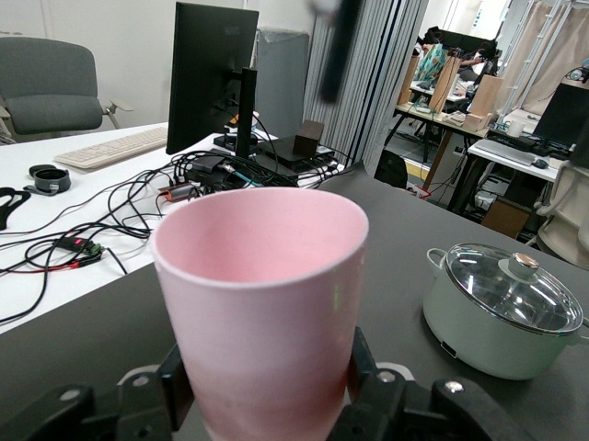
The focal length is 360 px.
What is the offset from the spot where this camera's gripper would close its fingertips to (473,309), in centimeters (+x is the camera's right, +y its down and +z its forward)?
(30.0, 7.7, 41.9)

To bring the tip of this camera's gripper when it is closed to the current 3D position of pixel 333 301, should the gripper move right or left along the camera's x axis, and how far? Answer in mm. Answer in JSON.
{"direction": "right", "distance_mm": 20}

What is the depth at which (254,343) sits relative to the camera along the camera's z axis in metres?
0.09

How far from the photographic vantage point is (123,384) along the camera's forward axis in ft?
0.37

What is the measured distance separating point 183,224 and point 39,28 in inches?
91.62

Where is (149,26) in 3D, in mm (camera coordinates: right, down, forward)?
(-937, -1257, 2237)

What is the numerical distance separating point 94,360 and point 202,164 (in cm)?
64.0

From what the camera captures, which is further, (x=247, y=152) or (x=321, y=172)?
(x=321, y=172)

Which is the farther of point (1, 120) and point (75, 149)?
point (1, 120)

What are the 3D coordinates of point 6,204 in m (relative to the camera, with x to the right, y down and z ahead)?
(-0.648, -0.045, 0.788)

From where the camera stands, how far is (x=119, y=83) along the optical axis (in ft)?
7.27

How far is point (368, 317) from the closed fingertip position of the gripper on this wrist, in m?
0.57

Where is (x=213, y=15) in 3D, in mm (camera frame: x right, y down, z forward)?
(-189, -473, 798)

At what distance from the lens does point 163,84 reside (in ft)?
8.07

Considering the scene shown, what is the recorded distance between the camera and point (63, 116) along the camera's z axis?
1751 millimetres

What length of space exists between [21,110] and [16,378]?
5.345 feet

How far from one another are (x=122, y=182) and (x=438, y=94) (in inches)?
91.49

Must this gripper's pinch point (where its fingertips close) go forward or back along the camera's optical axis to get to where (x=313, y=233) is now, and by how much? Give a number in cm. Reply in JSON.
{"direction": "back", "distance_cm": 2.0}

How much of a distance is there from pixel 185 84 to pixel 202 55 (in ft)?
0.29

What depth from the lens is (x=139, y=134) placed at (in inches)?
48.96

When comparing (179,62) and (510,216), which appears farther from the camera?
(510,216)

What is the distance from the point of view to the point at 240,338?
3.68 inches

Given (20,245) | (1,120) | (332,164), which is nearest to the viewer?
(20,245)

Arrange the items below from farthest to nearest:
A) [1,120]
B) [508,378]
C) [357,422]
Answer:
[1,120] → [508,378] → [357,422]

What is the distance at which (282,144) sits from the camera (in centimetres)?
129.4

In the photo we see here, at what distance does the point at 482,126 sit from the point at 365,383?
2617 millimetres

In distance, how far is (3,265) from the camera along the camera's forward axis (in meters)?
0.64
